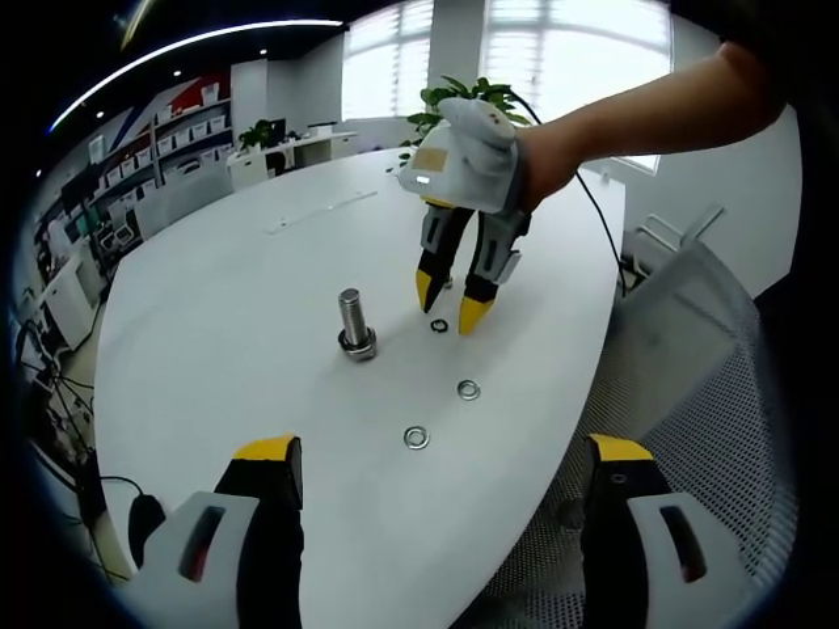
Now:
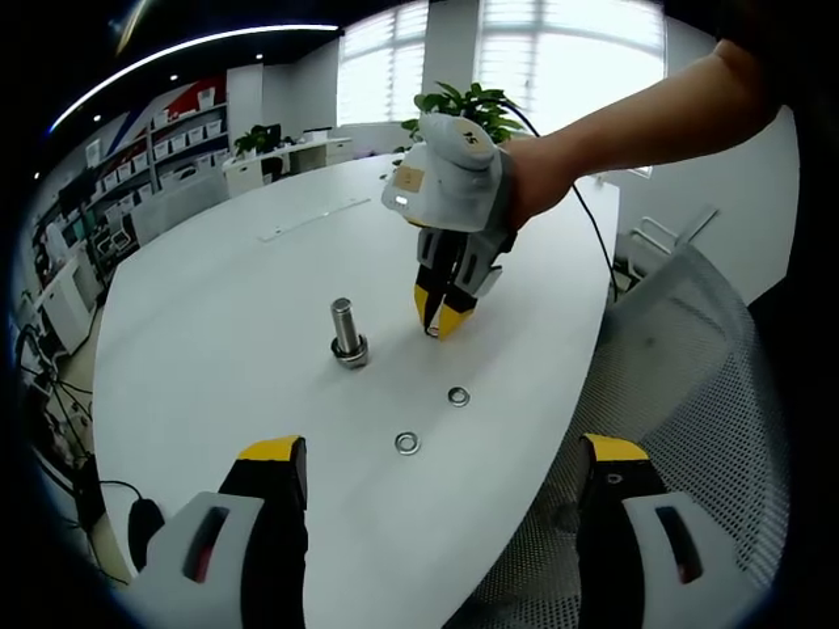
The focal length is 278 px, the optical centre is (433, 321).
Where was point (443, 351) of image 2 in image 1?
[453, 343]
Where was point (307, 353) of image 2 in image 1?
[313, 347]
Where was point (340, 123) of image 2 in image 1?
[345, 118]
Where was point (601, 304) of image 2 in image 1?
[610, 297]
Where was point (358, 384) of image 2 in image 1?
[365, 377]
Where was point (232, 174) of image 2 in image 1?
[236, 169]
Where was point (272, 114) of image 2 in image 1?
[276, 109]
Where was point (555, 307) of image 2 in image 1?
[564, 301]
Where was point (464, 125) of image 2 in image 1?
moved
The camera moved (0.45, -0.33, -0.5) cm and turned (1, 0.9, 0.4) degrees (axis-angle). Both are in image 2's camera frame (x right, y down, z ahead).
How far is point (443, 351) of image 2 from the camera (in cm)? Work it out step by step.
In image 1: (453, 343)
Lens distortion: small
With the camera's turn undone = (453, 343) rotated by (-1, -0.9, -0.4) degrees = (449, 348)
Disparity in x = 449 - 443 = 6 px, too small to triangulate
Depth: about 27.9 cm
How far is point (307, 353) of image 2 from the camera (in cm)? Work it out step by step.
In image 1: (313, 347)
Lens distortion: too large to triangulate
Depth: about 26.5 cm
